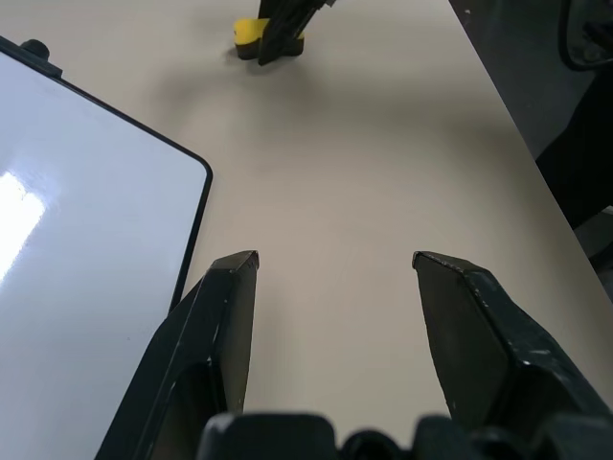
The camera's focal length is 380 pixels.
How far is the surface at column 474, row 282 from me, looking through this camera? Use a full sentence.
Answer: The surface at column 474, row 282 sits 7 centimeters from the camera.
What's the difference between how far the surface at column 263, row 80 is and how far the surface at column 217, row 328 is from the camera? Use a full sentence.
Answer: In this image, the surface at column 263, row 80 is behind the surface at column 217, row 328 by roughly 27 centimeters.
Camera-to-surface at column 552, row 245 range? Use a full sentence.
Answer: The camera is separated from the surface at column 552, row 245 by 24 centimeters.
Give me the range from the camera to the surface at column 527, row 197. Use a full sentence.
Answer: The depth of the surface at column 527, row 197 is 26 centimeters.
Please estimate how far the surface at column 263, row 80 lies from the surface at column 552, row 245. Use a full sentence.
Answer: The estimated distance from the surface at column 552, row 245 to the surface at column 263, row 80 is 26 centimeters.
How far is the surface at column 558, row 211 from where the picture was taken? Use a full sentence.
Answer: The z-distance from the camera to the surface at column 558, row 211 is 26 centimeters.
Find out if the surface at column 510, row 185 is farther than 50 centimeters from the camera
True or false?
Answer: false
